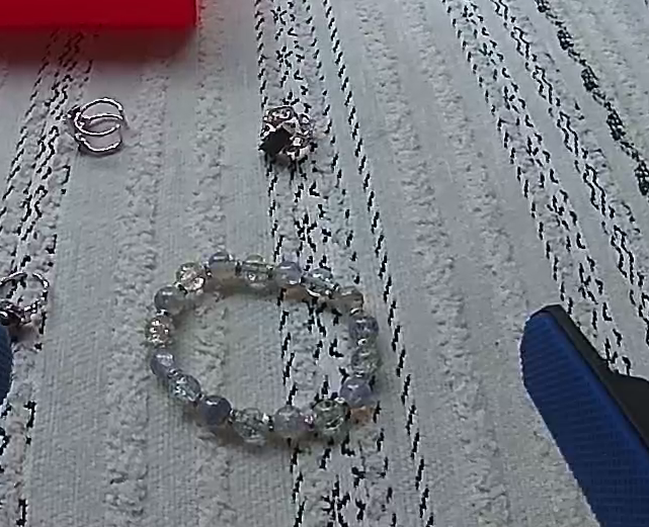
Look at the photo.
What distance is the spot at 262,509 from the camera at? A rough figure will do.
0.18 m.

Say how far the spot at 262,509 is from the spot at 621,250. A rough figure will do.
0.17 m.

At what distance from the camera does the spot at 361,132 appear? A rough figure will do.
0.26 m.

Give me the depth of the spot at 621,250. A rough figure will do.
0.24 m.

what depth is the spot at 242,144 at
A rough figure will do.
0.25 m.

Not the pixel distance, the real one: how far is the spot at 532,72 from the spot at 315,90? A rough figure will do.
0.11 m.

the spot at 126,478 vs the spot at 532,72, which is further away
The spot at 532,72.

